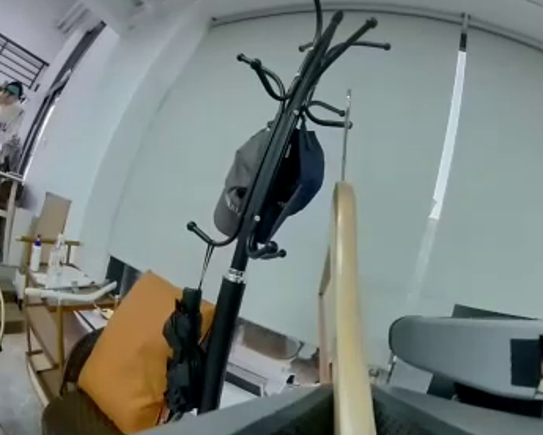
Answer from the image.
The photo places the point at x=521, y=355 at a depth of 5 centimetres.
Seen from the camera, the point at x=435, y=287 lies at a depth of 66 centimetres.
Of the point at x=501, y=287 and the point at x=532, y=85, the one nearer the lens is the point at x=501, y=287.
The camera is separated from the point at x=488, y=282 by 58 centimetres.
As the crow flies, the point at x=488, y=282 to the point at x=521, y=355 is 86 centimetres.
